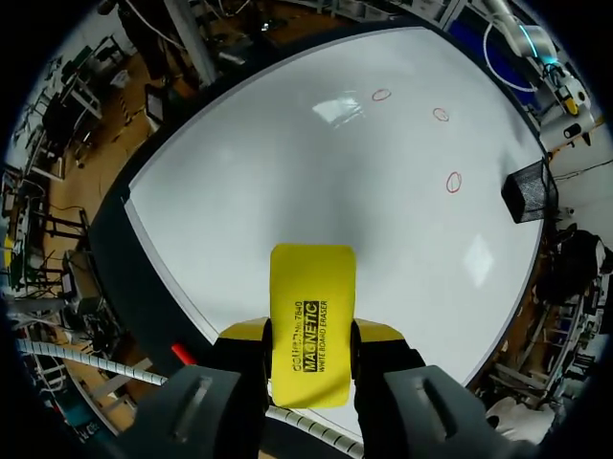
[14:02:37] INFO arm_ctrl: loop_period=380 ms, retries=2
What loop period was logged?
The logged loop period was 380 ms.
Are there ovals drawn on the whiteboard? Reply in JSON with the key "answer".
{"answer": "yes"}
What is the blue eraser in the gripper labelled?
The eraser in the gripper is yellow, not blue, and it is labelled "MAGNETIC".
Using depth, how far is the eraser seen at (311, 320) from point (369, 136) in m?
0.217 m
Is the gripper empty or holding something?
The gripper is holding something between its fingers.
